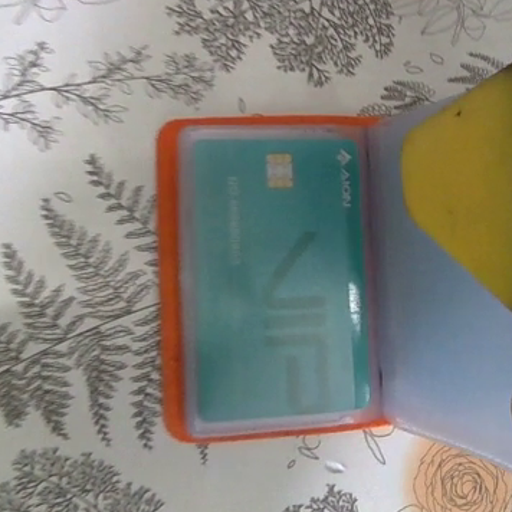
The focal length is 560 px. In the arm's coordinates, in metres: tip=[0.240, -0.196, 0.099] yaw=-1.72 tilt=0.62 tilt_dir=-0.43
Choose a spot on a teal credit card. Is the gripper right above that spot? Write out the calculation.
Teal credit card: at (276, 276)
Where the gripper would land: (182, 334)
Offset right in the image: about 0.029 m
Offset up in the image: about 0.016 m
Image right, in the arm's axes = (cos(yaw), sin(yaw)) = (cos(-1.72), sin(-1.72)) = (-0.149, -0.989)
Image up, in the arm's axes = (-sin(yaw), cos(yaw)) = (0.989, -0.149)
Move = offset right * image right + offset up * image up = 0.029 * (-0.149, -0.989) + 0.016 * (0.989, -0.149) = (0.012, -0.031) m
Goal = tip + move = (0.240, -0.196) + (0.012, -0.031) = (0.252, -0.227) m
Length of the move = sqrt(0.012^2 + (-0.031)^2) = 0.033 m
Lined up (within 0.02 m)? 0.033 >= 0.02, so no
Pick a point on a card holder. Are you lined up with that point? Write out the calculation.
Card holder: at (173, 271)
Where the gripper would land: (182, 334)
Offset right in the image: about -0.003 m
Offset up in the image: about 0.019 m
Image right, in the arm's axes = (cos(yaw), sin(yaw)) = (cos(-1.72), sin(-1.72)) = (-0.149, -0.989)
Image up, in the arm's axes = (-sin(yaw), cos(yaw)) = (0.989, -0.149)
Move = offset right * image right + offset up * image up = -0.003 * (-0.149, -0.989) + 0.019 * (0.989, -0.149) = (0.019, 0.000) m
Goal = tip + move = (0.240, -0.196) + (0.019, 0.000) = (0.259, -0.196) m
Length of the move = sqrt(0.019^2 + 0.000^2) = 0.019 m
Lined up (within 0.02 m)? 0.019 < 0.02, so yes
